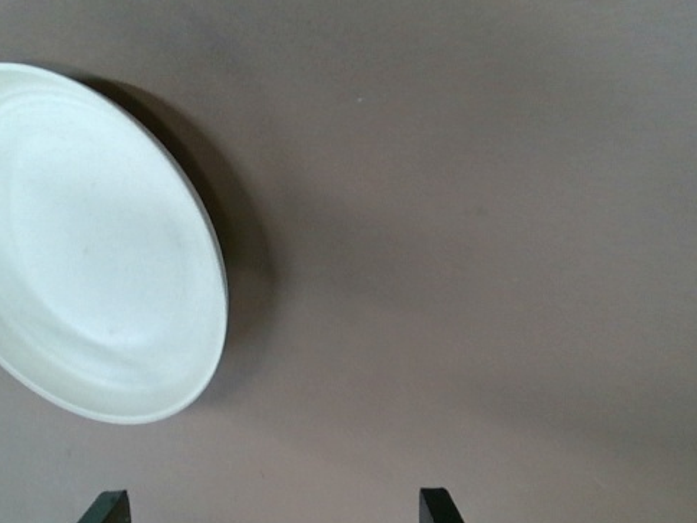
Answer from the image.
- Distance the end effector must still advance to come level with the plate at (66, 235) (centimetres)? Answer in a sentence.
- Only counting the approach direction, the plate at (66, 235) is forward of the fingertip plane by 16 cm.
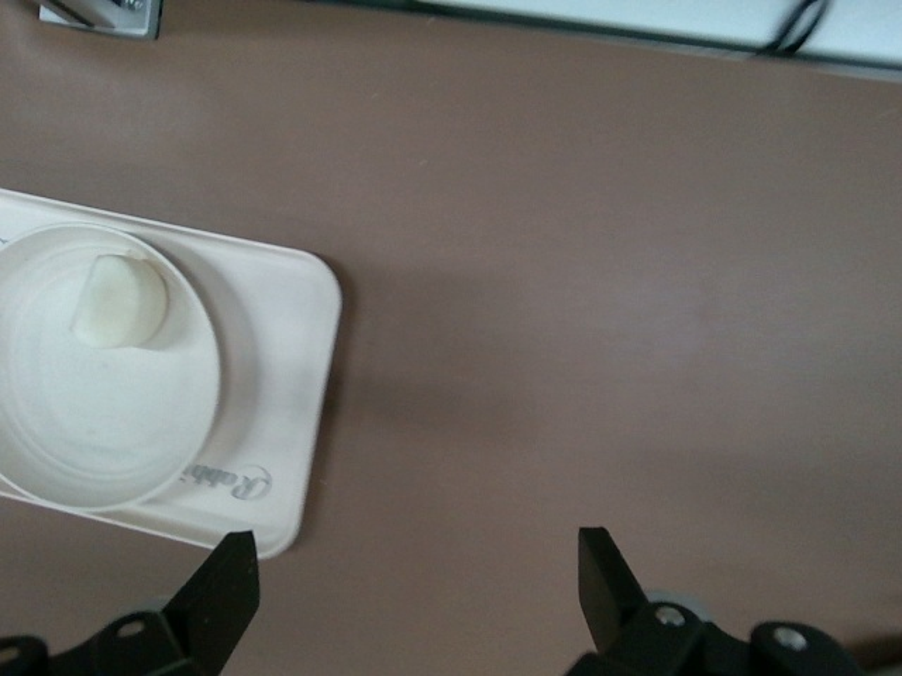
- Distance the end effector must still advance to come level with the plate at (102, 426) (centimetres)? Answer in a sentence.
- Only counting the approach direction, the plate is forward of the fingertip plane by 23 cm.
